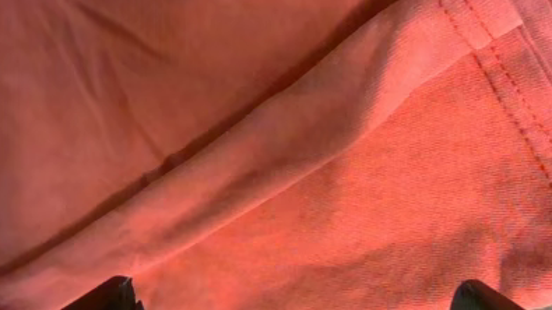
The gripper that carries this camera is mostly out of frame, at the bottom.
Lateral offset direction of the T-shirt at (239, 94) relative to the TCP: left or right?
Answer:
left
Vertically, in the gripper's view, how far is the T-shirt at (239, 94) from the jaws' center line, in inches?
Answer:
0.5 up
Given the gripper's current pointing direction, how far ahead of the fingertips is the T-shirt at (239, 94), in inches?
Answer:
3.6
